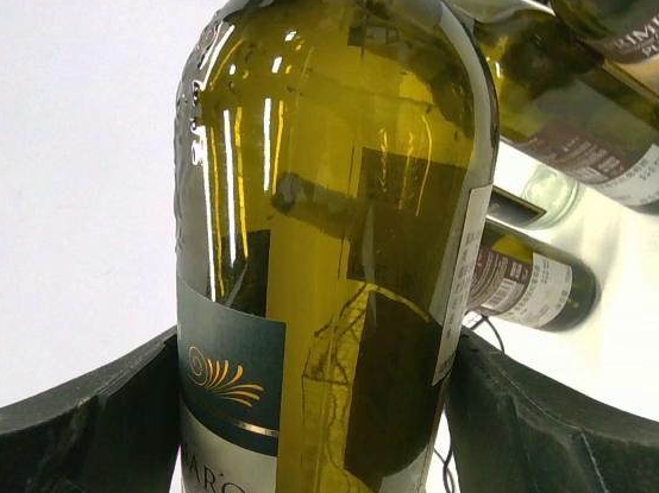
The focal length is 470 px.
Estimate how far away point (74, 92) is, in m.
0.593
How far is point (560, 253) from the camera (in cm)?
38.7
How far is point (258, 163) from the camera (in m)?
0.083
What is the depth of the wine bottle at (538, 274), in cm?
38.4
